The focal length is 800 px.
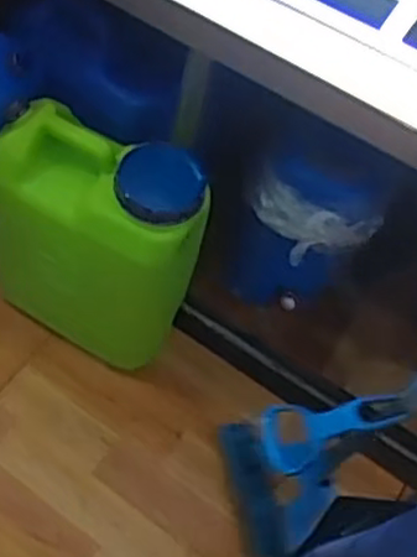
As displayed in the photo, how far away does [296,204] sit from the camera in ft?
4.081

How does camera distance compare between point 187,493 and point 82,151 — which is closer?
point 82,151

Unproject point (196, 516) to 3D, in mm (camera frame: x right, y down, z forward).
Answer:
(-24, 371, 1292)

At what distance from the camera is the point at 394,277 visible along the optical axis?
1551 mm

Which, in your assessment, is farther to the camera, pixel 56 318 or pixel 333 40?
pixel 56 318

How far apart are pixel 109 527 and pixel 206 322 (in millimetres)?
423

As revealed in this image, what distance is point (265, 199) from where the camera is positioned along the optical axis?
1.287 meters

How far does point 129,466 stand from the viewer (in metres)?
1.313

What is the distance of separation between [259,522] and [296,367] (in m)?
0.368

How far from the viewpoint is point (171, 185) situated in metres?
1.089

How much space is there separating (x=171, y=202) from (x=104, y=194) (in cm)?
10.2

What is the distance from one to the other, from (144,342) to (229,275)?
0.688 feet

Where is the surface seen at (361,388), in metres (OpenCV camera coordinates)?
(0.276, 0.199, 1.550)

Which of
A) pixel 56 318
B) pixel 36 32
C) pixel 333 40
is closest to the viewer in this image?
pixel 333 40

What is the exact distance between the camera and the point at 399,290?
1.556 metres

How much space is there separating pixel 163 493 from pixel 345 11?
0.772 m

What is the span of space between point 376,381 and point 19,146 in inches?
32.52

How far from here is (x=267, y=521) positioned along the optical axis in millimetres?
1223

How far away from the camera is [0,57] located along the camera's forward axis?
3.801ft

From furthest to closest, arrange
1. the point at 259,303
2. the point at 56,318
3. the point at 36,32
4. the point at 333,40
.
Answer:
the point at 259,303
the point at 56,318
the point at 36,32
the point at 333,40

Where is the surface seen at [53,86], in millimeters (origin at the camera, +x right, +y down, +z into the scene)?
(-238, -296, 1198)

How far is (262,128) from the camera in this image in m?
1.325
